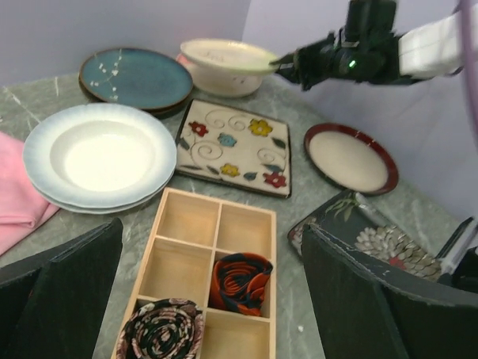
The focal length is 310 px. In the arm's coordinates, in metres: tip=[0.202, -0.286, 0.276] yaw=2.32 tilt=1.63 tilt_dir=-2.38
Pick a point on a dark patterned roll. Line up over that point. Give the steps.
Dark patterned roll: at (160, 340)
Spot straight below the gripper: (165, 354)
Gap right in the picture ≈ -0.007 m
Gap up in the picture ≈ 0.015 m
Picture right, in the arm's axes = (cos(yaw), sin(yaw)) = (cos(2.32), sin(2.32)) = (-0.681, 0.732)
Picture up, in the arm's axes = (-sin(yaw), cos(yaw)) = (-0.732, -0.681)
Move = gap right × picture right + gap up × picture up = -0.007 × (-0.681, 0.732) + 0.015 × (-0.732, -0.681) = (-0.006, -0.015) m
New position = tip + move = (0.202, -0.286) + (-0.006, -0.015) = (0.196, -0.301) m
Length of the move = √((-0.006)² + (-0.015)²) = 0.016 m
Already lined up (within 0.02 m)? 0.016 < 0.02, so yes
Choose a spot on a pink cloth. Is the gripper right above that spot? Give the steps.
Pink cloth: at (9, 209)
Spot straight below the gripper: (165, 354)
Gap right in the picture ≈ -0.217 m
Gap up in the picture ≈ 0.154 m
Picture right, in the arm's axes = (cos(yaw), sin(yaw)) = (cos(2.32), sin(2.32)) = (-0.681, 0.732)
Picture up, in the arm's axes = (-sin(yaw), cos(yaw)) = (-0.732, -0.681)
Move = gap right × picture right + gap up × picture up = -0.217 × (-0.681, 0.732) + 0.154 × (-0.732, -0.681) = (0.035, -0.264) m
New position = tip + move = (0.202, -0.286) + (0.035, -0.264) = (0.237, -0.550) m
Length of the move = √(0.035² + (-0.264)²) = 0.266 m
Lined up (within 0.02 m)? 0.266 ≥ 0.02, so no
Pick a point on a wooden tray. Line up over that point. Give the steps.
Wooden tray: at (199, 229)
Spot straight below the gripper: (165, 354)
Gap right in the picture ≈ 0.027 m
Gap up in the picture ≈ 0.179 m
Picture right, in the arm's axes = (cos(yaw), sin(yaw)) = (cos(2.32), sin(2.32)) = (-0.681, 0.732)
Picture up, in the arm's axes = (-sin(yaw), cos(yaw)) = (-0.732, -0.681)
Move = gap right × picture right + gap up × picture up = 0.027 × (-0.681, 0.732) + 0.179 × (-0.732, -0.681) = (-0.149, -0.102) m
New position = tip + move = (0.202, -0.286) + (-0.149, -0.102) = (0.053, -0.388) m
Length of the move = √((-0.149)² + (-0.102)²) = 0.181 m
Already lined up (within 0.02 m)? 0.181 ≥ 0.02, so no
